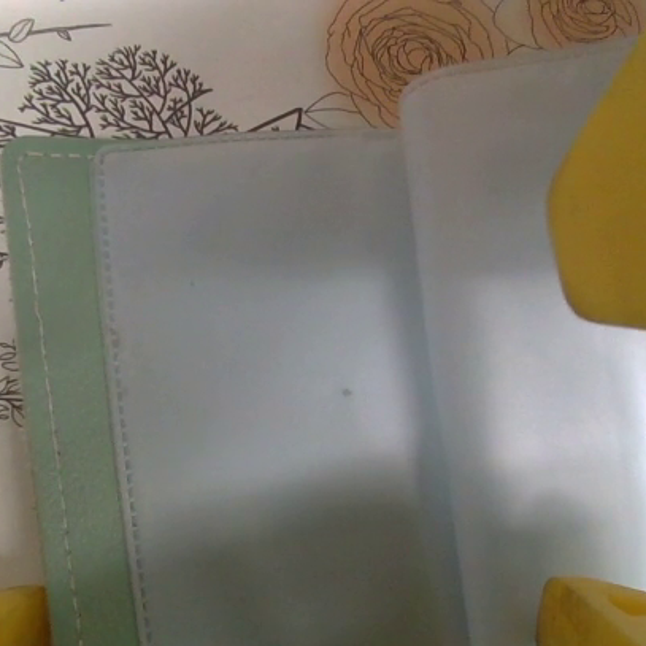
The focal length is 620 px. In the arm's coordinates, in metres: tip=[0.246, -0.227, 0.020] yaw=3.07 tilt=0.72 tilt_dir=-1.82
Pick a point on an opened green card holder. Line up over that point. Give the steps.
Opened green card holder: pixel (251, 397)
Where the gripper would land: (299, 607)
Gap right in the picture ~ -0.008 m
Gap up in the picture ~ 0.032 m
Picture right, in the arm's axes = (cos(yaw), sin(yaw)) = (cos(3.07), sin(3.07)) = (-0.997, 0.072)
Picture up, in the arm's axes = (-sin(yaw), cos(yaw)) = (-0.072, -0.997)
Move = gap right * picture right + gap up * picture up = -0.008 * (-0.997, 0.072) + 0.032 * (-0.072, -0.997) = (0.006, -0.032) m
Goal = tip + move = (0.246, -0.227) + (0.006, -0.032) = (0.252, -0.259) m
Length of the move = sqrt(0.006**2 + (-0.032)**2) = 0.033 m
Already lined up (within 0.02 m)? 0.033 >= 0.02, so no
